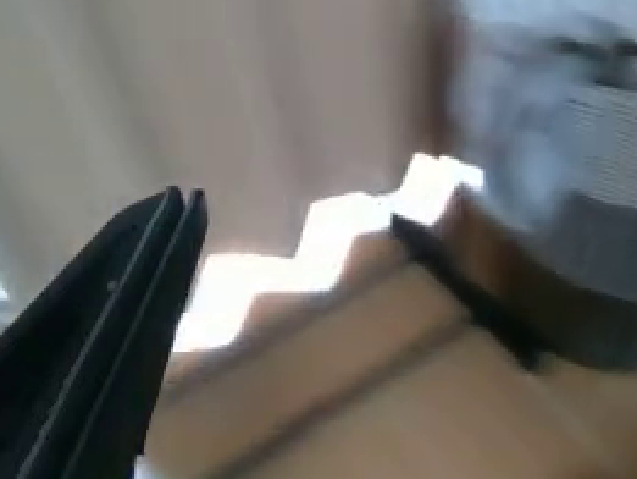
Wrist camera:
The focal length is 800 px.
[request] Calculate the distance from the spot at pixel (233, 116) to the spot at pixel (630, 94). Measure in cm. Leave out the unit.
[reply] 50.9
[request] ok so the spot at pixel (338, 314) and the spot at pixel (582, 240), which one is further away from the camera in this shot
[reply] spot at pixel (338, 314)
[request] Estimate how far the spot at pixel (369, 250) lies from the spot at pixel (338, 314) in the physical scene. Measure in cm. Leave out the unit.
[reply] 12.6
[request] From where the camera stands, is the spot at pixel (272, 406) or the spot at pixel (630, 94) closer?
[reply] spot at pixel (630, 94)
